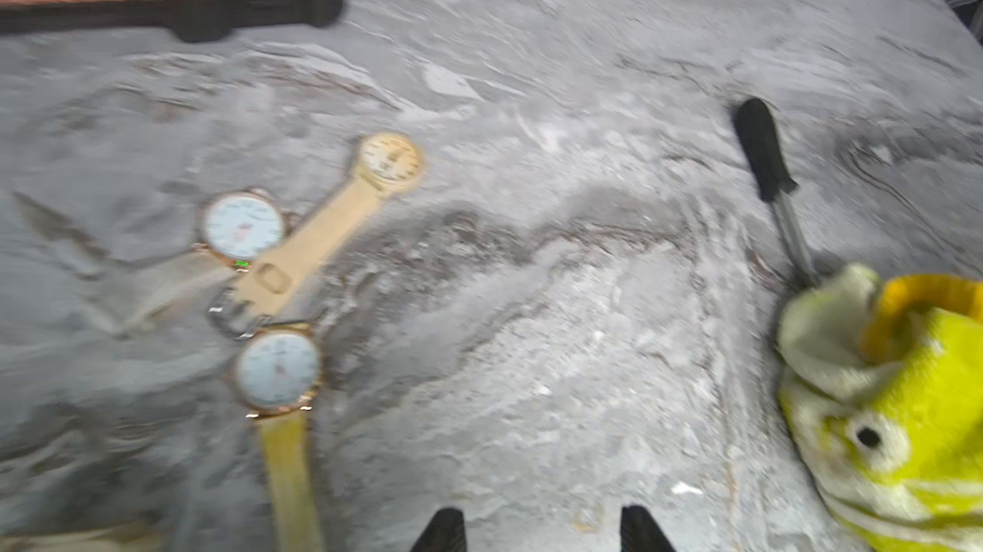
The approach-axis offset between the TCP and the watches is 76 millimeters.
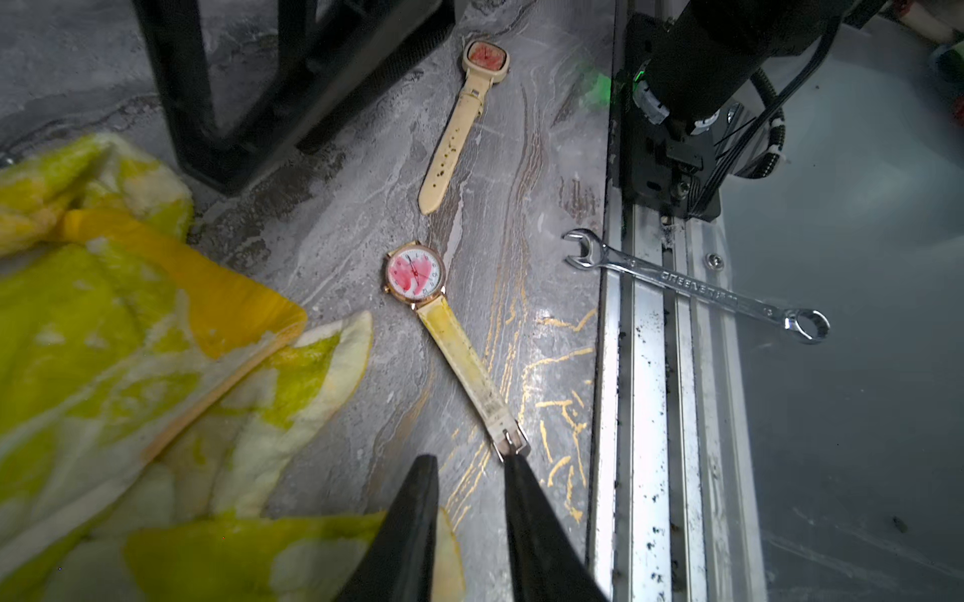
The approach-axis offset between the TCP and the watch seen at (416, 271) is 103 millimeters.
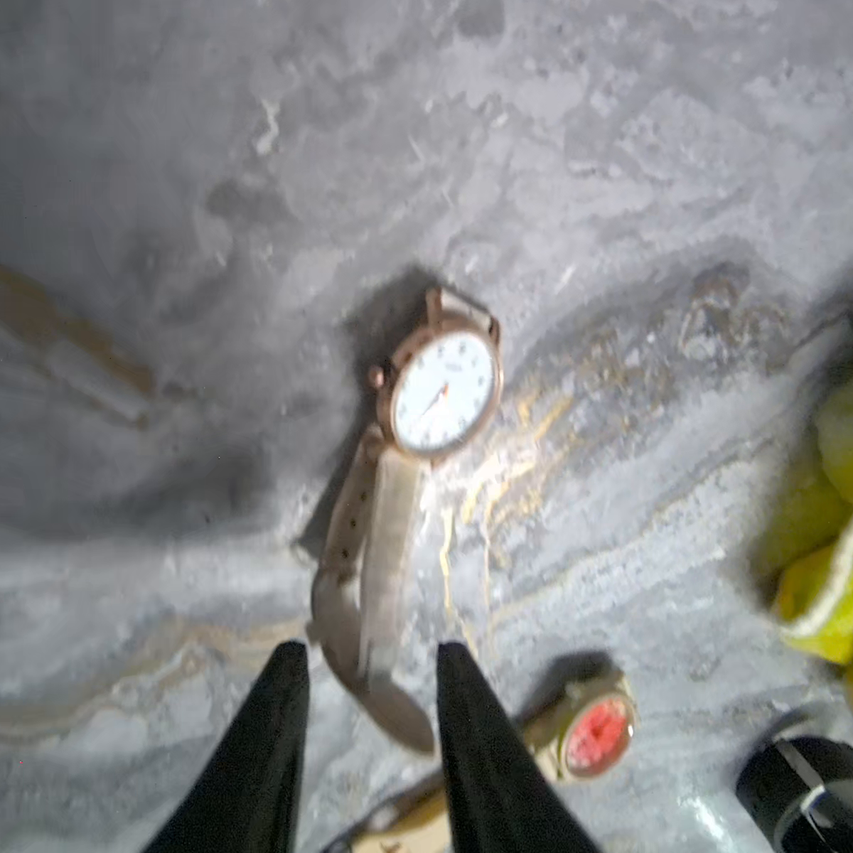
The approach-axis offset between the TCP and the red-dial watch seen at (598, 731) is 33 millimeters.
